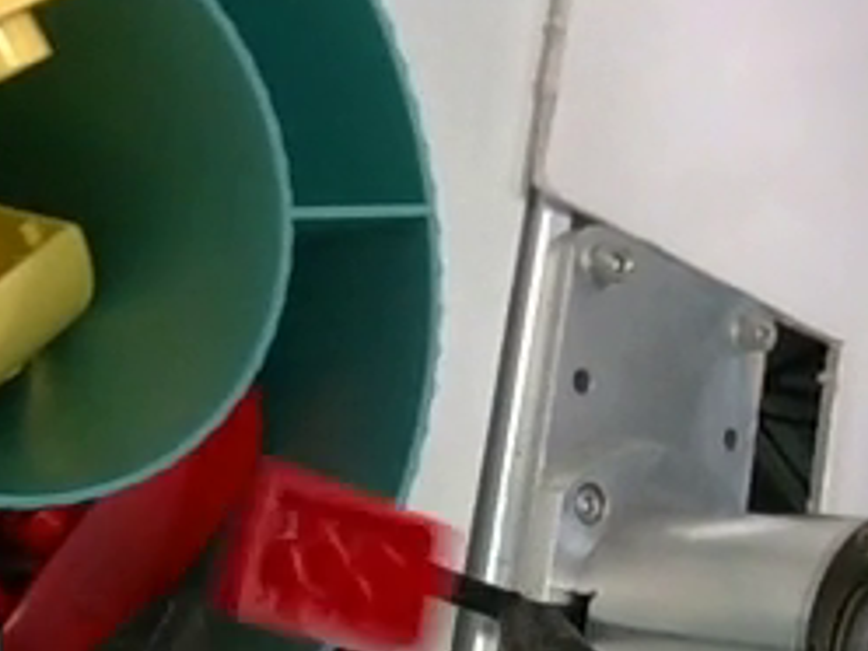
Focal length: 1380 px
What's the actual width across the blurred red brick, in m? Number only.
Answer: 0.019
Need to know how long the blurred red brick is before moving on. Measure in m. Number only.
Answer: 0.028
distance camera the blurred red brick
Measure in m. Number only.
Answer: 0.165
